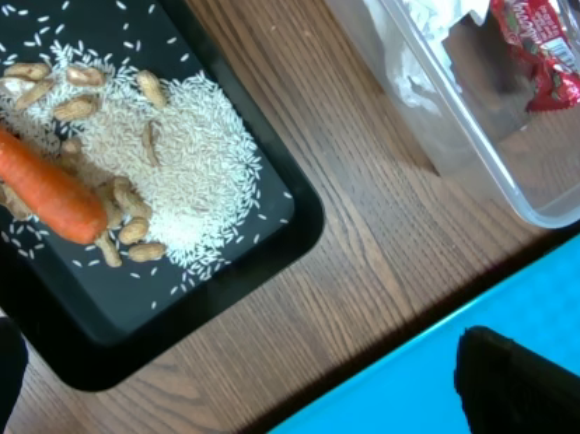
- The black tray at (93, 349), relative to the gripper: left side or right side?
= left
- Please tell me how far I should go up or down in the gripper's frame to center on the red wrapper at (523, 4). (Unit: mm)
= up 51
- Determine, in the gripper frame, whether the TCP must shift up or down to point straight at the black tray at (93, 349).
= down
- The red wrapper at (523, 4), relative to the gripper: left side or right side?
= right
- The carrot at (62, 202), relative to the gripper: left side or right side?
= left
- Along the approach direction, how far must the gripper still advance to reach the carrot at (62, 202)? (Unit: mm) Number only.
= 160
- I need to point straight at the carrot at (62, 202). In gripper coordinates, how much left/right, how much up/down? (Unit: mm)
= left 104; down 53
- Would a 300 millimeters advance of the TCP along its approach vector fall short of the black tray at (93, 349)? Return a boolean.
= false
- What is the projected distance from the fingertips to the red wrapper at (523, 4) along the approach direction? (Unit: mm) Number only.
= 201
